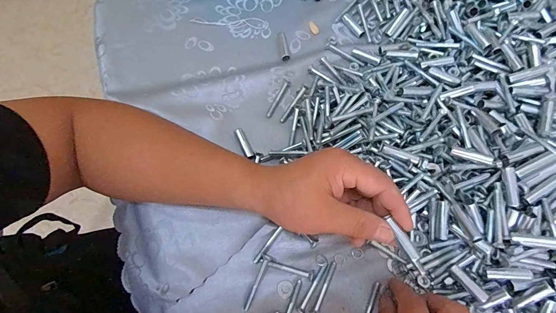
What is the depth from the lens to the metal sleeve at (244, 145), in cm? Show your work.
Edges: (236, 129), (250, 157)
Actual size parallel to the image plane ≈ 3.7 cm
Size in the image = sqrt((250 - 236)^2 + (157 - 129)^2) = 31 px
Focal length ≈ 310 px
Distance = focal length * actual size / size in the image = 310 * 3.7 / 31 = 37.0 cm
